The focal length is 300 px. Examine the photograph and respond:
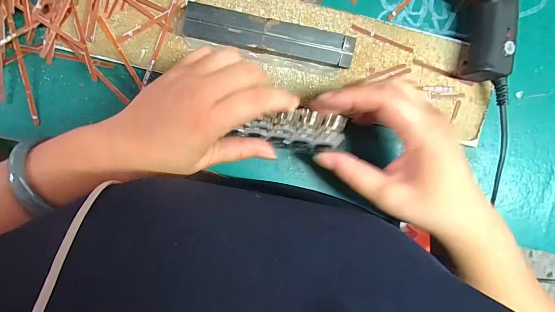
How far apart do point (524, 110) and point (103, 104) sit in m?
0.396

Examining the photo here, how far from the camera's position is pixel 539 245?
1.061 feet

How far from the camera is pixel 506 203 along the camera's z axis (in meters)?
0.319

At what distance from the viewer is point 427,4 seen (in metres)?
0.292

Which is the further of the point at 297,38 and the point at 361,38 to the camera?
the point at 361,38

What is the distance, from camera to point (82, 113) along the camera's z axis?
25.7 cm

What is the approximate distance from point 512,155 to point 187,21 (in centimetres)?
32.6

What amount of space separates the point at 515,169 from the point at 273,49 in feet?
0.864

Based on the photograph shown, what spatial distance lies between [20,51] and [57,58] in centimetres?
3.0

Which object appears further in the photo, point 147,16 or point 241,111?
point 147,16

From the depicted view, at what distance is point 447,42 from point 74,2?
327mm

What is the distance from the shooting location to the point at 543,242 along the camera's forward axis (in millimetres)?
324

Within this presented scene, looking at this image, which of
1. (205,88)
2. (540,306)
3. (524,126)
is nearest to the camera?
(205,88)

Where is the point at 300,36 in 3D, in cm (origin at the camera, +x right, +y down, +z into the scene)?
(1.7, -9.9, 25.0)

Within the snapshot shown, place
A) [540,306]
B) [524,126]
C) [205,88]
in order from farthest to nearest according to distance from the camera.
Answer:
[524,126], [540,306], [205,88]

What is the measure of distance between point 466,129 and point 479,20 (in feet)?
0.309

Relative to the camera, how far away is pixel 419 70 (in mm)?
285

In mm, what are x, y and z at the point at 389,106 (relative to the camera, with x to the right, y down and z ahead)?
(71, -32, 203)

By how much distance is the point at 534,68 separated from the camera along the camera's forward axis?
311 mm

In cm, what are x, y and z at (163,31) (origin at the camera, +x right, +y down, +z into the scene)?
(-9.9, -10.7, 24.9)

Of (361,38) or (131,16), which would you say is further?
(361,38)

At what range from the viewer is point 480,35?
0.902 ft

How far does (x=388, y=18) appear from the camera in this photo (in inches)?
11.33
